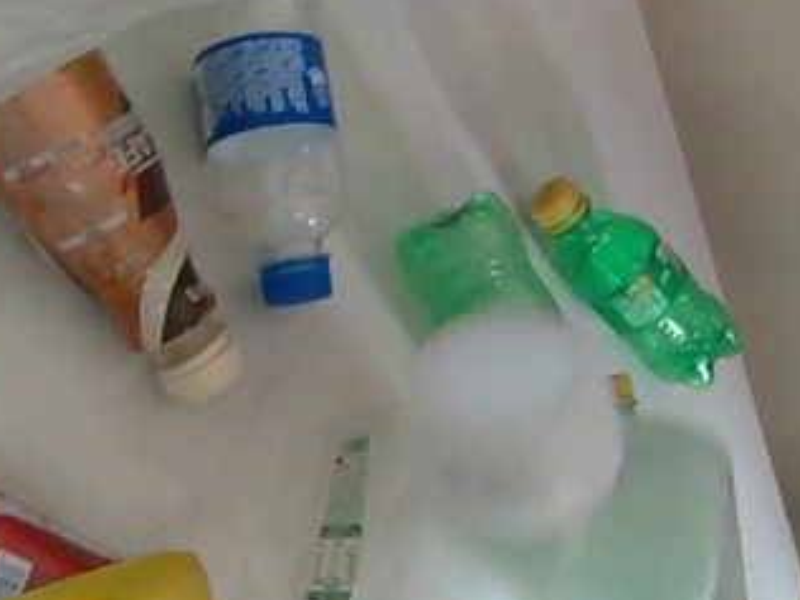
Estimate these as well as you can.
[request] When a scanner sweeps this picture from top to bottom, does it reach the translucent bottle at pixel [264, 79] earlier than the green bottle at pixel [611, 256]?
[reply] Yes.
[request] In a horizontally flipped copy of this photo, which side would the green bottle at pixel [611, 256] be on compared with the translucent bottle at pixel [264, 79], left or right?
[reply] Left.
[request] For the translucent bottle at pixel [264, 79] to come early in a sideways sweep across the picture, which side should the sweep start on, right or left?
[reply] Left.
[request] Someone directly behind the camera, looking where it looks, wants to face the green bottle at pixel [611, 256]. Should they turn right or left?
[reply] Right.
